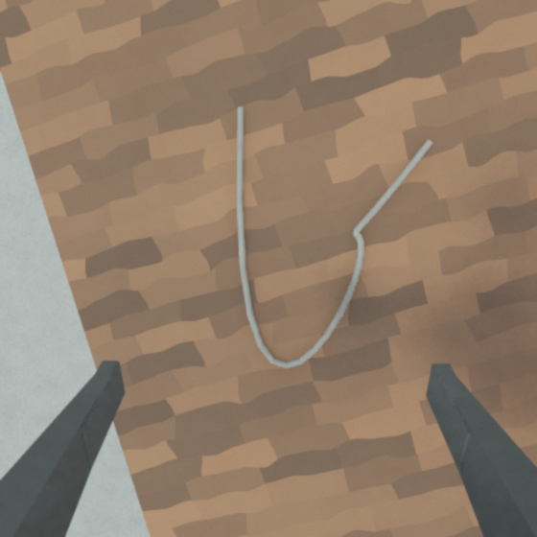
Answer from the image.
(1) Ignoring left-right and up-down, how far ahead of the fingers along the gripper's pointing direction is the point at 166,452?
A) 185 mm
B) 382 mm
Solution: A) 185 mm
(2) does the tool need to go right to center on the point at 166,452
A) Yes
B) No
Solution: B) No
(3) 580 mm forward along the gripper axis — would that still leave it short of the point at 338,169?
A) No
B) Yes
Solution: A) No
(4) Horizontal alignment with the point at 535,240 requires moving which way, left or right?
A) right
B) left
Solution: A) right
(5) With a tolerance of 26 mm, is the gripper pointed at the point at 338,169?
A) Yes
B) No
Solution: B) No
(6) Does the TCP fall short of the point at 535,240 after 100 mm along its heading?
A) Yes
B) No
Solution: A) Yes
